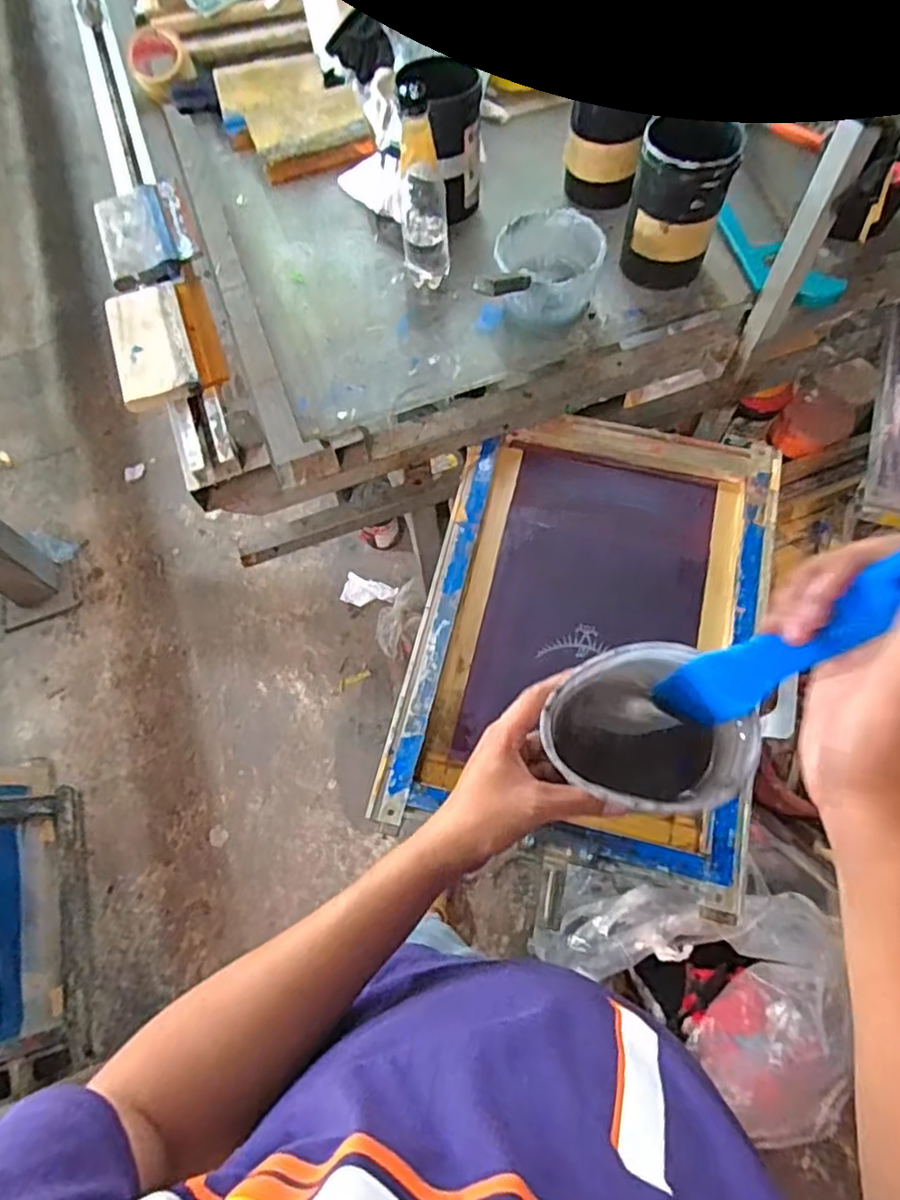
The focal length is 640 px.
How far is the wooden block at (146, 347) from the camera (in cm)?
77.7
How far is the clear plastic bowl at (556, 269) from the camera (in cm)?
78.0
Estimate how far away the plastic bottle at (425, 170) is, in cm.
75.3
